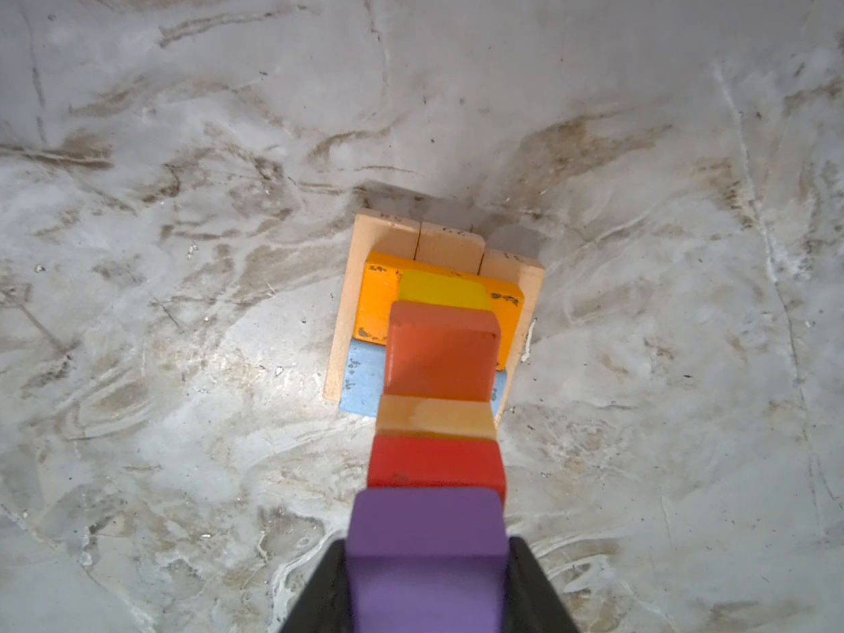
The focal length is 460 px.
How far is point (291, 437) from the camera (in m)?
0.214
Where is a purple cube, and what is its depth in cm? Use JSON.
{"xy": [426, 575], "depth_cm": 8.1}
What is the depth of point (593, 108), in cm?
16.9
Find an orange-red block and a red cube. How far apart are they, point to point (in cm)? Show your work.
Orange-red block: at (442, 353), depth ~ 11.9 cm
Red cube: at (434, 464), depth ~ 10.1 cm
Gap across the image ~ 2.1 cm
Depth gap = 11.9 - 10.1 = 1.8 cm
Distance = sqrt(gap across the image**2 + depth gap**2) = sqrt(2.1**2 + 1.8**2) = 2.8 cm
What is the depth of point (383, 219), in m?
0.169
